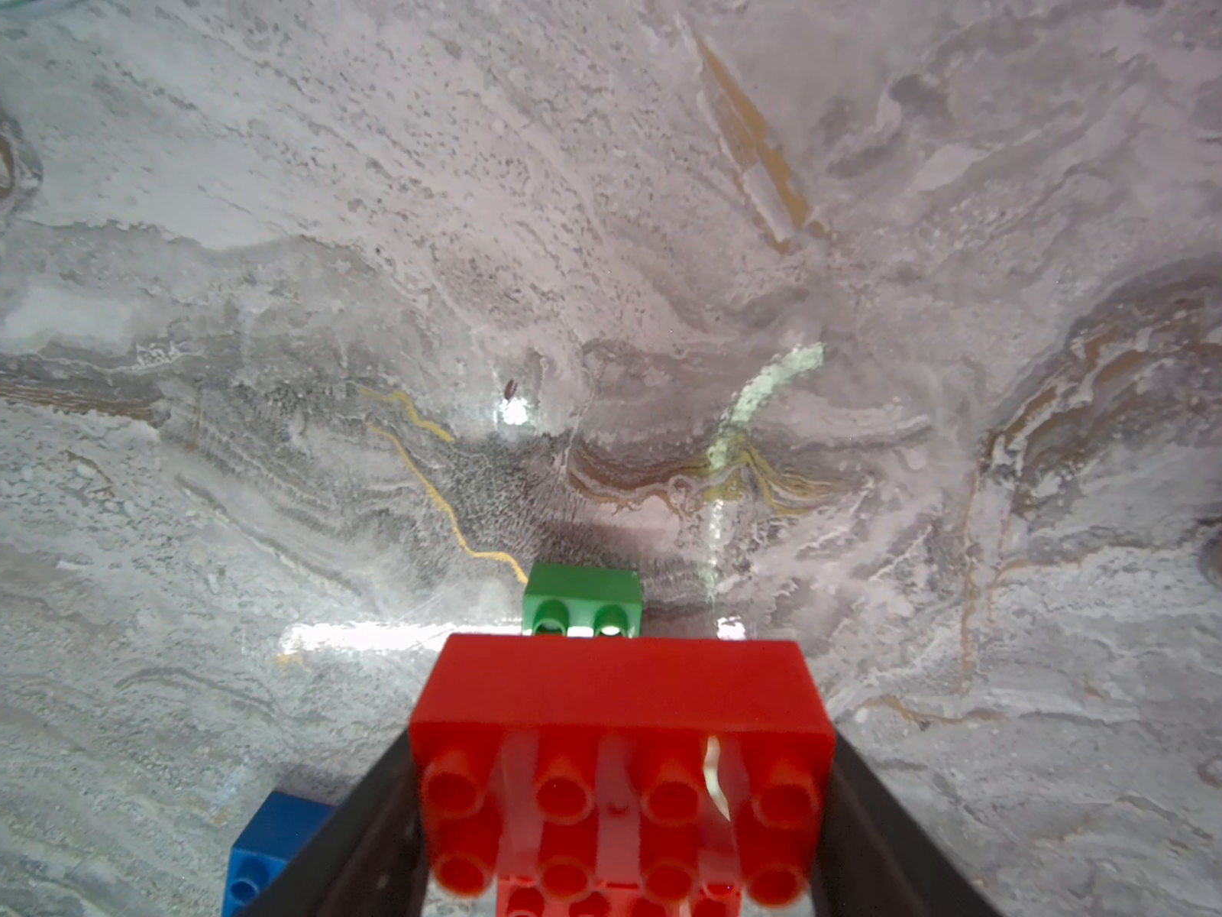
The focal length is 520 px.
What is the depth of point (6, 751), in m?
0.166
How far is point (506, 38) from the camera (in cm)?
12.6
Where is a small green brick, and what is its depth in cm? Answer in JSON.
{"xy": [583, 605], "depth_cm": 13.7}
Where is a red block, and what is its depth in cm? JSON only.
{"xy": [622, 689], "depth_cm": 8.1}
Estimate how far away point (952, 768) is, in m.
0.172
